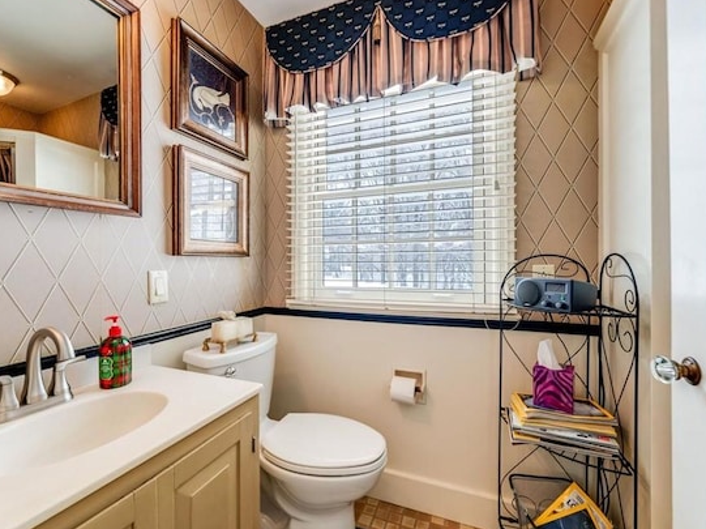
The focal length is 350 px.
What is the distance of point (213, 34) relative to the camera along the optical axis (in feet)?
4.84

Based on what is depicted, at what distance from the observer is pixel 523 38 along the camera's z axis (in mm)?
1339

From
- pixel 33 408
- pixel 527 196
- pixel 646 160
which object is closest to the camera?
pixel 33 408

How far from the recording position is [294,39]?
1.72 metres

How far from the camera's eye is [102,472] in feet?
1.92

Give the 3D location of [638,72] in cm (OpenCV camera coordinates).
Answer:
(84, -57, 105)

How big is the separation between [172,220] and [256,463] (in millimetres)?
895

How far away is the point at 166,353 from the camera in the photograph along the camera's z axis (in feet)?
4.13

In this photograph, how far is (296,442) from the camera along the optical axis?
1254mm

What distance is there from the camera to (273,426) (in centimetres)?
138

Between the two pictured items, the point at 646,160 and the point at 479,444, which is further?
the point at 479,444

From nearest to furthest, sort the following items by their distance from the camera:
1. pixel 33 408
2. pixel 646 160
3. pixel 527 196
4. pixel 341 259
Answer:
pixel 33 408, pixel 646 160, pixel 527 196, pixel 341 259

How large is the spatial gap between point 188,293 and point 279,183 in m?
0.78

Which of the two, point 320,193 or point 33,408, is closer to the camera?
point 33,408

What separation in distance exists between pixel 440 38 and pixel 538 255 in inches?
38.8

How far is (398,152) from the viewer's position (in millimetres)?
1637

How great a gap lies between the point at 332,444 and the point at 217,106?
1.45m

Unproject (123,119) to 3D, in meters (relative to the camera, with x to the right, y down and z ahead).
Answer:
(-0.75, -0.47, 1.08)

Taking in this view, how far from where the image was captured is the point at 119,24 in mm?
1078

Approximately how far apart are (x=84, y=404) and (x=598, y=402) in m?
1.69

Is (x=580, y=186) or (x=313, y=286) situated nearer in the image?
(x=580, y=186)

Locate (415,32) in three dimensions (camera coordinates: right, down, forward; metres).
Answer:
(0.26, -1.00, 1.48)

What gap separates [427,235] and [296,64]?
1.07 m
